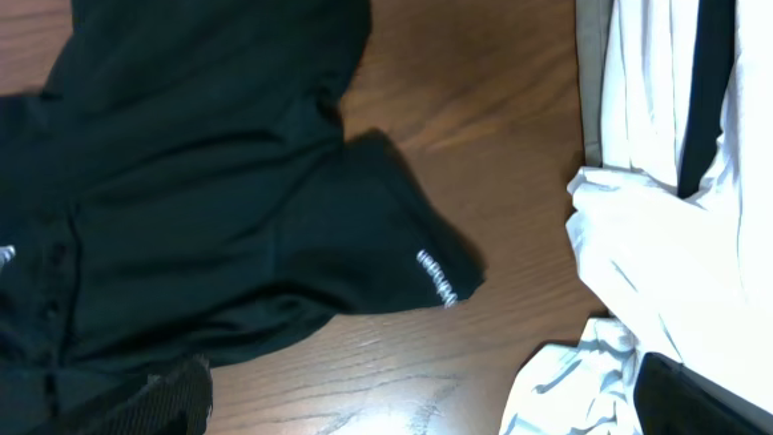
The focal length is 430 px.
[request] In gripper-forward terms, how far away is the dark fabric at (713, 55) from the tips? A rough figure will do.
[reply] 27 centimetres
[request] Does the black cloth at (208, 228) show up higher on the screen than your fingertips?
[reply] Yes
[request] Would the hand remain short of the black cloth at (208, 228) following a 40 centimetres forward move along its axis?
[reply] No
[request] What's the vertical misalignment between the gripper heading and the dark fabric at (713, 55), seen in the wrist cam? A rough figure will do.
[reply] Up by 6 centimetres
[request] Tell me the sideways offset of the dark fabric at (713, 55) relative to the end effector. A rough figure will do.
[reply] Right by 21 centimetres
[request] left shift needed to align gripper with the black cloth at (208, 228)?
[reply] Yes
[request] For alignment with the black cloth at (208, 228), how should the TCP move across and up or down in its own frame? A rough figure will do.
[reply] Left by 17 centimetres and down by 7 centimetres
